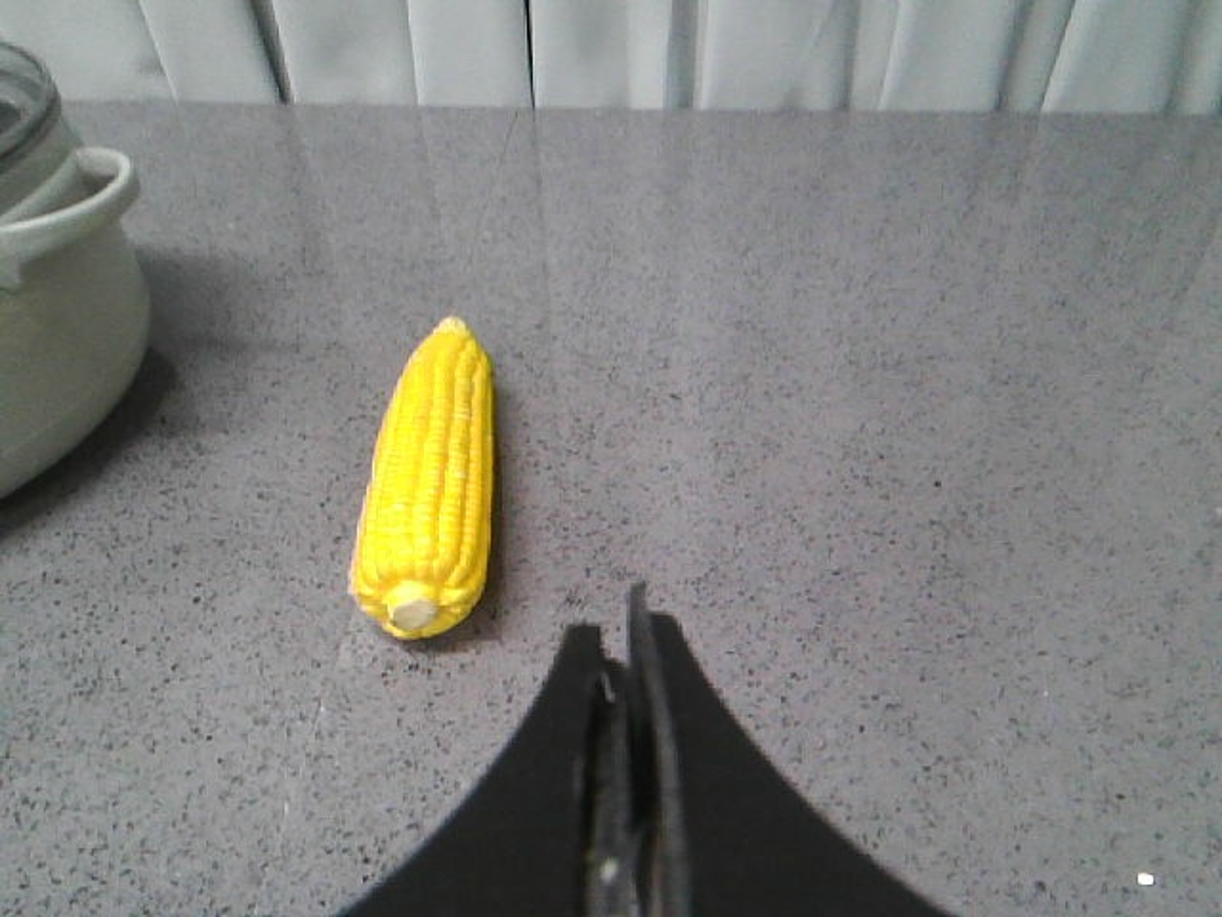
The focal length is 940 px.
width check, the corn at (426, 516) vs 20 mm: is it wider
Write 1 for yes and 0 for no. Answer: 1
